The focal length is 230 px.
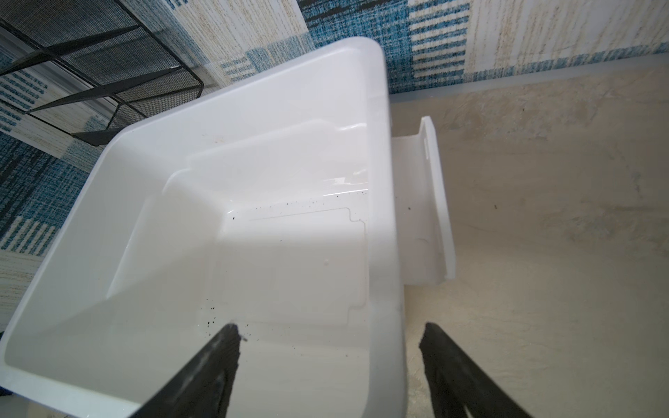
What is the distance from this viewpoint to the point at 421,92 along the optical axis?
0.37 meters

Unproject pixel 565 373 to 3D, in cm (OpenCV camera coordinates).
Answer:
(18.6, 12.4, 18.6)

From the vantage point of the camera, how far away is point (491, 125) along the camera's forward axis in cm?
29.1

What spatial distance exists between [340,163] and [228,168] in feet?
0.49

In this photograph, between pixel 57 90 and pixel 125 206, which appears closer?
pixel 125 206

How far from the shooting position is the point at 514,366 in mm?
198

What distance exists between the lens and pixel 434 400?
8.4cm

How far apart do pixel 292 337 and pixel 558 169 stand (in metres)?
0.34

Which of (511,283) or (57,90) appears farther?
(57,90)

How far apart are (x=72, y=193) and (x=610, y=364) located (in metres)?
0.97

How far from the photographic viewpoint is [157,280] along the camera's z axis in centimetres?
31.1

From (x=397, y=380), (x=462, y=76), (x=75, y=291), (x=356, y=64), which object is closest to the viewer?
(x=397, y=380)

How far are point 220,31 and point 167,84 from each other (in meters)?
0.19

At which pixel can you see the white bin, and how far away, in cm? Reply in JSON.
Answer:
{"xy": [380, 145], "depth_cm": 12.9}

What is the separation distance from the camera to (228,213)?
0.41 meters

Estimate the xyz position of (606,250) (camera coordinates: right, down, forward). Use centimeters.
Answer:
(24.1, 3.7, 20.5)

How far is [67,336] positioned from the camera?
23.4 cm

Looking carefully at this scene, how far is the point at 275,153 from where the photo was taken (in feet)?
0.89
